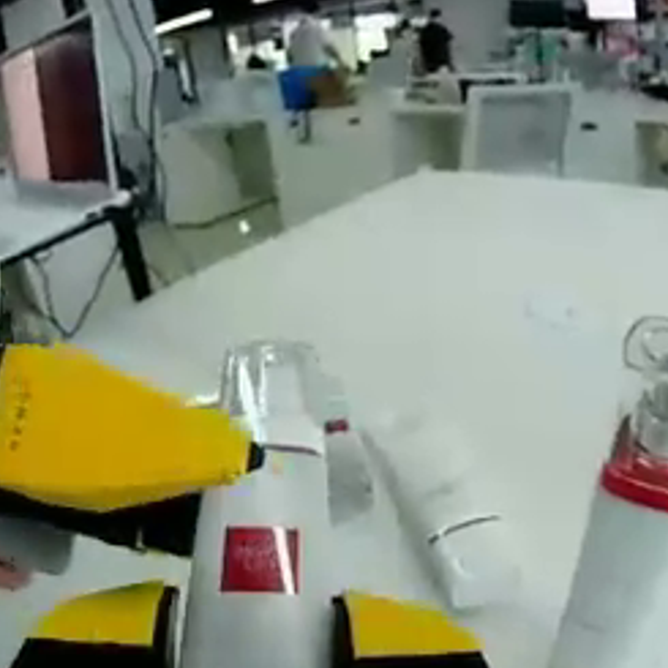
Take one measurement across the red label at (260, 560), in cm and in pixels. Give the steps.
True size ~ 1.4 cm
Endpoints: (224, 560), (298, 560)
Size in the image = 298 - 224 = 74 px
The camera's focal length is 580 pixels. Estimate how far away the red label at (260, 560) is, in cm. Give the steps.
Distance from the camera = focal length * true size / size in the image = 580 * 1.4 / 74 = 11.0 cm
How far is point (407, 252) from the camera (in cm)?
74.3
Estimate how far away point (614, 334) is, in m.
0.46
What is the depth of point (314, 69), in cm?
291.3
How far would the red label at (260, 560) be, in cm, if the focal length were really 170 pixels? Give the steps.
Distance from the camera = focal length * true size / size in the image = 170 * 1.4 / 74 = 3.2 cm
